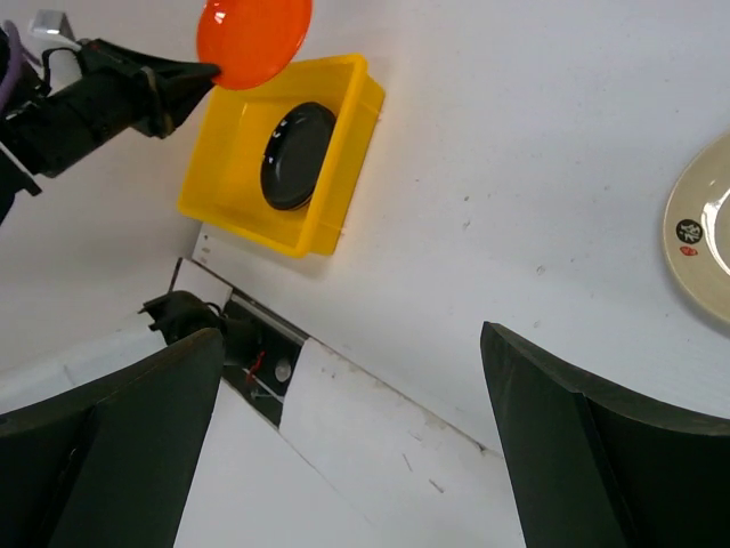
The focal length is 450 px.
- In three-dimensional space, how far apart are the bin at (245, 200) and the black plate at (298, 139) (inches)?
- 6.2 in
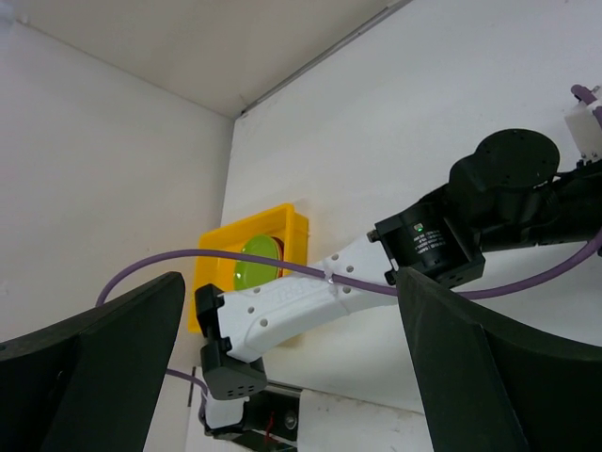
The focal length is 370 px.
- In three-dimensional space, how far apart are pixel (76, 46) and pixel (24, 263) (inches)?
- 21.0 in
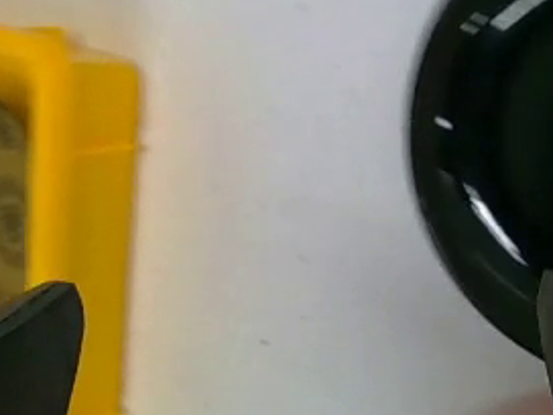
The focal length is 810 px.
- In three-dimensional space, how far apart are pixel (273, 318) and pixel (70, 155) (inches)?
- 4.4 in
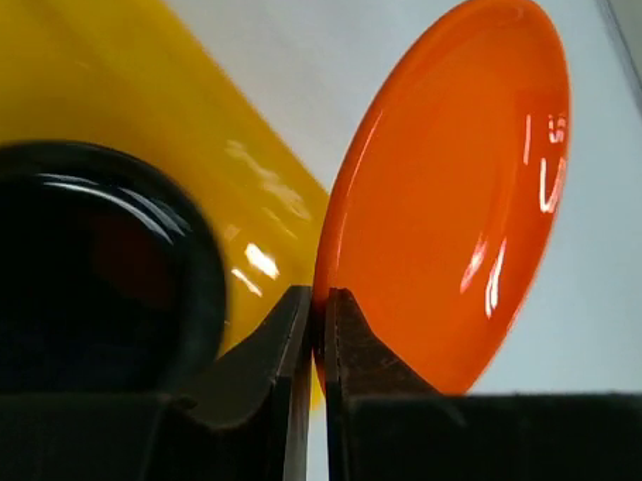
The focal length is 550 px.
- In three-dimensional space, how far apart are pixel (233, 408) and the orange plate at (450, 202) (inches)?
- 5.2 in
